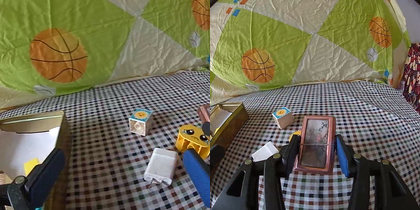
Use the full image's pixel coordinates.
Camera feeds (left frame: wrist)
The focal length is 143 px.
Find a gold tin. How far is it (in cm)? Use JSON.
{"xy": [39, 116], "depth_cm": 24.7}
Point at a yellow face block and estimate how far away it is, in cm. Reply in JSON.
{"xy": [194, 140], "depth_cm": 18.9}
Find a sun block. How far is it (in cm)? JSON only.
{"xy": [141, 121], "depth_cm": 24.1}
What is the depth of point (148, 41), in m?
0.405
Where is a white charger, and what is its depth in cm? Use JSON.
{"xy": [161, 166], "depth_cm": 17.1}
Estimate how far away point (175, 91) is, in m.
0.390
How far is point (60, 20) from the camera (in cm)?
28.6
